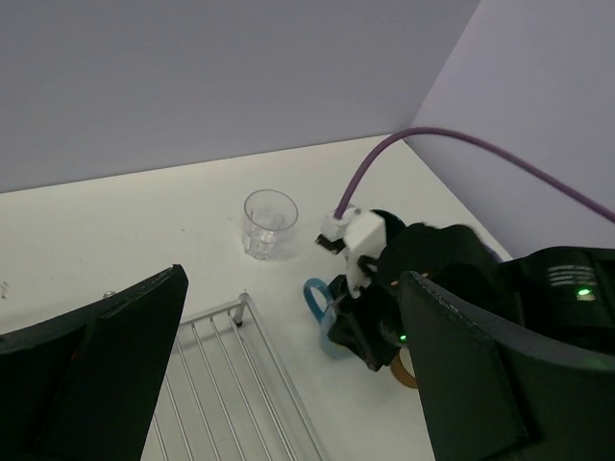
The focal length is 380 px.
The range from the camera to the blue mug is forty-seven centimetres.
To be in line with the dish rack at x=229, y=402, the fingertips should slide nine centimetres to the left.
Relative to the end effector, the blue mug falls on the right.
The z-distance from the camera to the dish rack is forty-seven centimetres.
